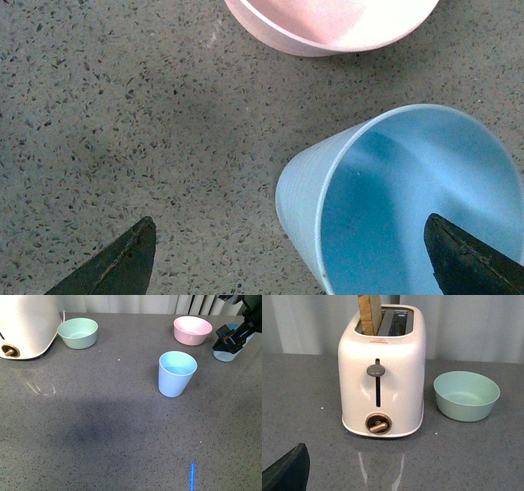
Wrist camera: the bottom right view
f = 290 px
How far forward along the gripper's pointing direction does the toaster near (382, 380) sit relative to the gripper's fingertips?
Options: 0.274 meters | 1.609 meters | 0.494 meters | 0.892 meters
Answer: 0.274 meters
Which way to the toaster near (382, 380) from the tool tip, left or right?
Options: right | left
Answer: left
